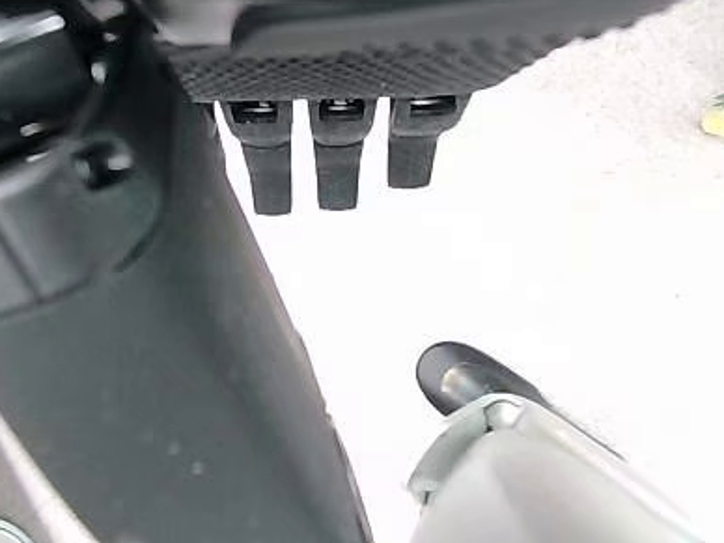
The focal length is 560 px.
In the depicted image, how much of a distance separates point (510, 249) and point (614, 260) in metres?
0.08

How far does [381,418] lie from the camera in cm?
53.8

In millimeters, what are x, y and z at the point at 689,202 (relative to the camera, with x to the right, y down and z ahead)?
(269, -59, 519)

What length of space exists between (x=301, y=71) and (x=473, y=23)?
0.03 m

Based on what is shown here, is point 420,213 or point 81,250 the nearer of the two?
point 81,250

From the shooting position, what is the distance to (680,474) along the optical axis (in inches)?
19.58

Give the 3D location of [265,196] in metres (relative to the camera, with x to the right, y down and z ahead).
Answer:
(-0.028, -0.021, 0.156)

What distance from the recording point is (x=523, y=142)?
1.800ft

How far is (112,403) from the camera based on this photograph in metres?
0.07

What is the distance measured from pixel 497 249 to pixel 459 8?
1.622 feet

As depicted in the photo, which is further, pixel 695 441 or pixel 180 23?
pixel 695 441

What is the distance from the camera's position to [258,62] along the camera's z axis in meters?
0.07

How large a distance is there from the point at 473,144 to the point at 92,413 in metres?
0.53

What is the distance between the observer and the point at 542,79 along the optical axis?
0.55m

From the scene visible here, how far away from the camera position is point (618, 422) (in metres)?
0.51

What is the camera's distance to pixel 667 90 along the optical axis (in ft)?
1.75

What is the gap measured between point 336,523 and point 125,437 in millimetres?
44

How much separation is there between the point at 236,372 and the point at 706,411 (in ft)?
1.72

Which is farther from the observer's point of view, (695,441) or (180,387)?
(695,441)

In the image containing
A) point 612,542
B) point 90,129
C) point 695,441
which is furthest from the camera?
point 695,441

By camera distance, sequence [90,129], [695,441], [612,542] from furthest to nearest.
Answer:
[695,441] → [612,542] → [90,129]

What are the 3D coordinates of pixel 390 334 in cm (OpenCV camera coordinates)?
(2.5, 6.0, 54.7)

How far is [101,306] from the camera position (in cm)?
5.9
